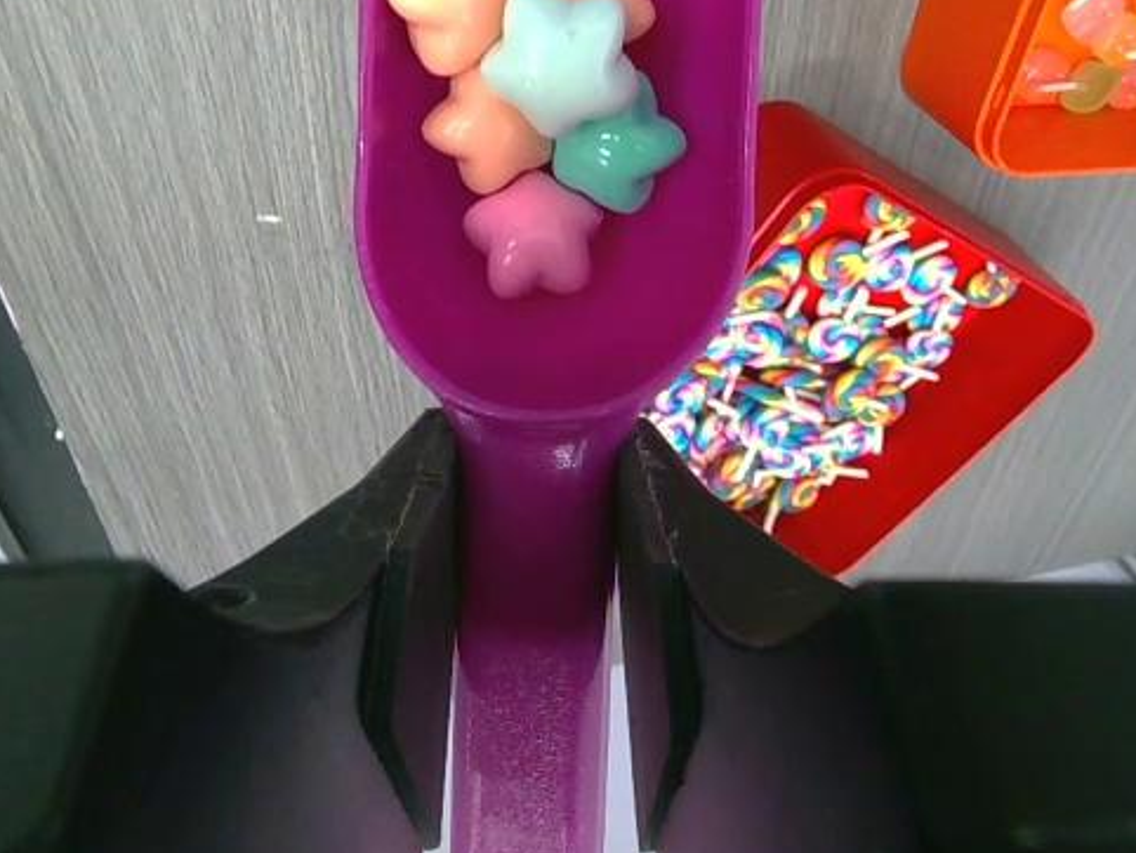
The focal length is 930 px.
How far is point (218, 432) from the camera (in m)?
0.387
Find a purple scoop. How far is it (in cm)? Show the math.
Pixel: (543, 378)
Endpoints: (375, 312), (716, 320)
Apparent size = √((716 − 375)² + (320 − 312)²) = 341 px
True size ≈ 4.9 cm
Distance = focal length × true size / apparent size = 930 × 4.9 / 341 = 13.4 cm
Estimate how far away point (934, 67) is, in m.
0.334
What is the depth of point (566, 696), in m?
0.130
